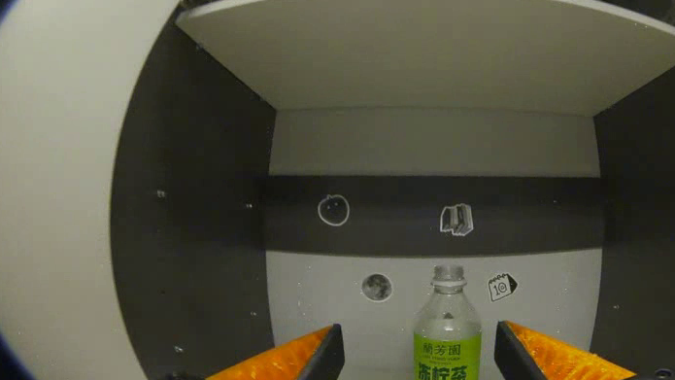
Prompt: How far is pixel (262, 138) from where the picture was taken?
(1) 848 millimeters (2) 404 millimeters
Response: (2)

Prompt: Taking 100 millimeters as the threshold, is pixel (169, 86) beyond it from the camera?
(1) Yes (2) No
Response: (1)

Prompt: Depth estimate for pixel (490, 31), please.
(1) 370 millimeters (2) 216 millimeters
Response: (2)

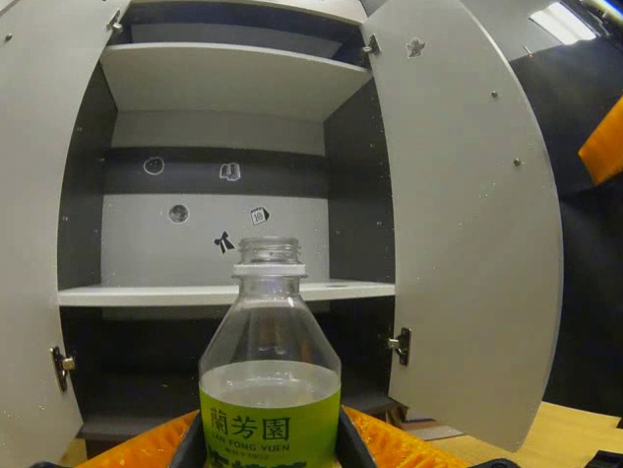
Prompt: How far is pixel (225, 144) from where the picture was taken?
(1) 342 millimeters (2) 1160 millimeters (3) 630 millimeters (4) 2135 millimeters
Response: (3)

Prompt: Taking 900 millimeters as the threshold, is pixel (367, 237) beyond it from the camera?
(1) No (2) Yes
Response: (1)

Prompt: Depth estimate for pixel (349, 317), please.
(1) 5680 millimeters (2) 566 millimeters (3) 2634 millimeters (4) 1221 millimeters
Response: (2)

